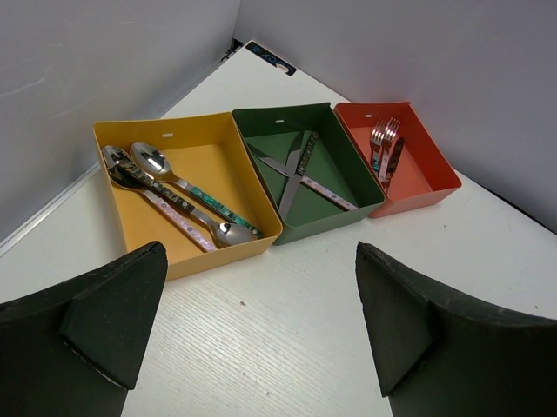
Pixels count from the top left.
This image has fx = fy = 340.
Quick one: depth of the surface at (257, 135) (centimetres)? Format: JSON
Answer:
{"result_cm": 56.9}
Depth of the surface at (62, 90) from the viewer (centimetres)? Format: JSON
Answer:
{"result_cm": 37.0}
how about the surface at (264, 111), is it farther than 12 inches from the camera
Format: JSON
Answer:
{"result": true}
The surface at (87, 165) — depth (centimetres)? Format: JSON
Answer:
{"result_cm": 48.5}
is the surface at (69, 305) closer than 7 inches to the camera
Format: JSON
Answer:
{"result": true}
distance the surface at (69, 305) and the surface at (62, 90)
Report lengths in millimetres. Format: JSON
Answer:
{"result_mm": 375}
